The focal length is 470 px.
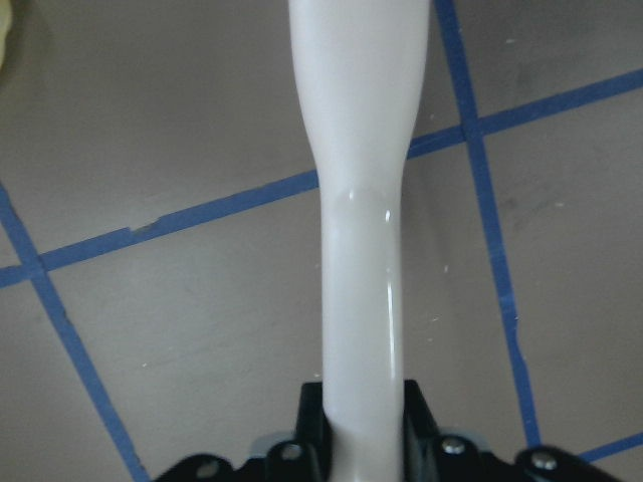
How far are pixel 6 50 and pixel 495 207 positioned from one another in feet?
0.85

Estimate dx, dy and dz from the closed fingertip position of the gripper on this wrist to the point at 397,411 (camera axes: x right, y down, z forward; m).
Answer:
(0.010, -0.007, -0.021)

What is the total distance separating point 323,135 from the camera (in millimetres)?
148

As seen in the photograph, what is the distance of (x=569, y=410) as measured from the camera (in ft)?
1.00

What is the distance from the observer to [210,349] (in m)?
0.27

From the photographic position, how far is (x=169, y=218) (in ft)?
0.81

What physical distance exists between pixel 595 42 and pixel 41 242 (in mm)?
310

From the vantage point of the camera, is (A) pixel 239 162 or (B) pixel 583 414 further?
(B) pixel 583 414

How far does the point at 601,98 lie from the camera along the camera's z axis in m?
0.25

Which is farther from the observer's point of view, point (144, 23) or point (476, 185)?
point (476, 185)

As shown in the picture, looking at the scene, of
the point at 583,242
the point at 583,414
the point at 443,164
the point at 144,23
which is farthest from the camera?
the point at 583,414

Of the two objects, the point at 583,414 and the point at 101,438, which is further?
the point at 583,414

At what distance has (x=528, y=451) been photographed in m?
0.11

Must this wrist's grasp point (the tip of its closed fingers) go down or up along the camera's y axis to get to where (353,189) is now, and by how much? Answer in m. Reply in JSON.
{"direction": "up", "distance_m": 0.074}

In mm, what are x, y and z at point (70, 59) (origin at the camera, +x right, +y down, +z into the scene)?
(-121, -88, 222)

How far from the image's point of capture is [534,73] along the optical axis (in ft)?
0.81

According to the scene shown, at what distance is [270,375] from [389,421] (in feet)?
0.49

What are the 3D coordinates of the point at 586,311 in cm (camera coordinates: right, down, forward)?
(16.3, 4.3, 28.7)

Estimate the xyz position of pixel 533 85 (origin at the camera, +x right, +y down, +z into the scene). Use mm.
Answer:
(113, -84, 248)

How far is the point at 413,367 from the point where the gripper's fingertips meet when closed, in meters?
0.13

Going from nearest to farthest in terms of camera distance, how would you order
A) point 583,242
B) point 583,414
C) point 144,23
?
point 144,23
point 583,242
point 583,414

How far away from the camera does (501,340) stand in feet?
0.94

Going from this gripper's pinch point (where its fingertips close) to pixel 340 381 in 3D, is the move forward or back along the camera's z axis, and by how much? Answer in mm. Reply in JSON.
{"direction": "back", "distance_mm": 24}

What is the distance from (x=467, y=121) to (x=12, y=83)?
0.23 metres

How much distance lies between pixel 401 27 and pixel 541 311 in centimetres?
20.6

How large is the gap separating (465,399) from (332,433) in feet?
0.61

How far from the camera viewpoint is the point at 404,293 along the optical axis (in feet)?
0.89
